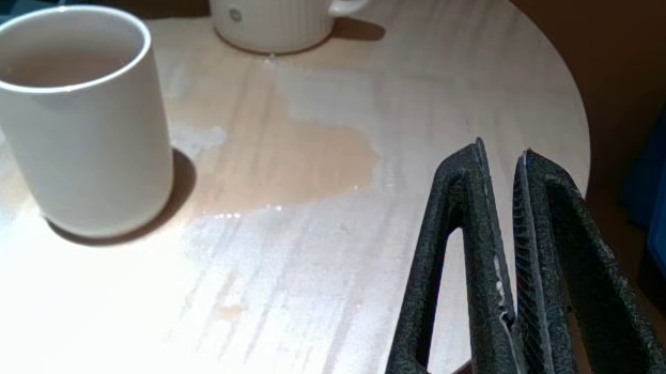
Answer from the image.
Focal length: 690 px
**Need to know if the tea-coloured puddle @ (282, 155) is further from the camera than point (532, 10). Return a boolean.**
false

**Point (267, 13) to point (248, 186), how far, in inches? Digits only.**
5.8

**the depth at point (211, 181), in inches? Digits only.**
16.9

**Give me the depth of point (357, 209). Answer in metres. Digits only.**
0.409

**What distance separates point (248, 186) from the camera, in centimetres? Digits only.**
42.7

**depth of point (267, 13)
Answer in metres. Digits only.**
0.506

